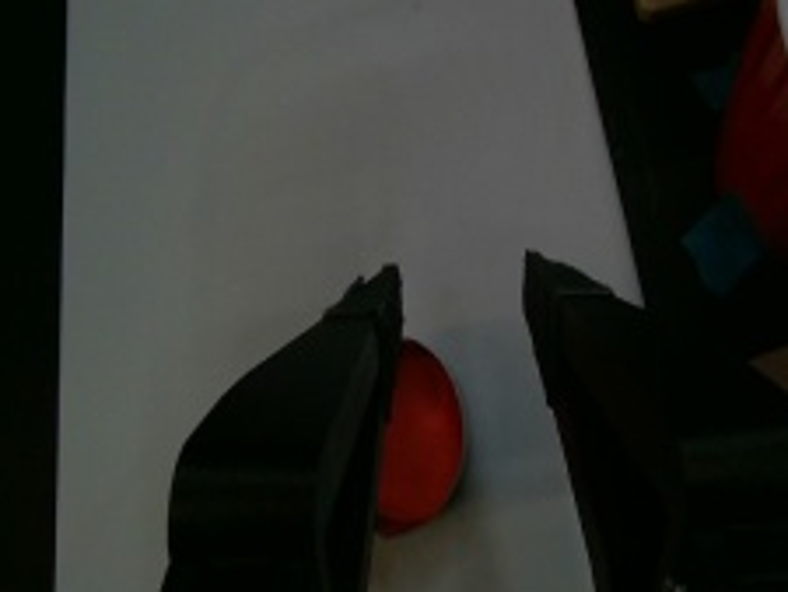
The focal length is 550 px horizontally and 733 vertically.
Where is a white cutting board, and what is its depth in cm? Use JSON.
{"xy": [285, 96], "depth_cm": 26.1}
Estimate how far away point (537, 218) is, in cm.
22.8
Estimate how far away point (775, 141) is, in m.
0.155
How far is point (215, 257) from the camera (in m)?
0.249
